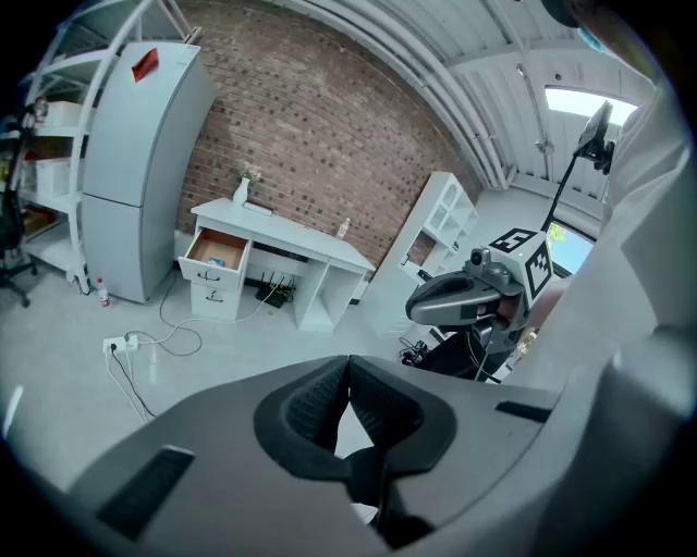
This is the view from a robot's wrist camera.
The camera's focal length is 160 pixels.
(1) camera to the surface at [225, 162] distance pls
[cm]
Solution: Its depth is about 100.6 cm.
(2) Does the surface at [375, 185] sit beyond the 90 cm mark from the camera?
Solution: yes
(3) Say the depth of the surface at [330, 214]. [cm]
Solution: Estimated at 165.8 cm.
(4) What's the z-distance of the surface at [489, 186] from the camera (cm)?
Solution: 233.0 cm from the camera.
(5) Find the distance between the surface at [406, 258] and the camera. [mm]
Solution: It's 2071 mm away.
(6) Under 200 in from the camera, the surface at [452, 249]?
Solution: yes
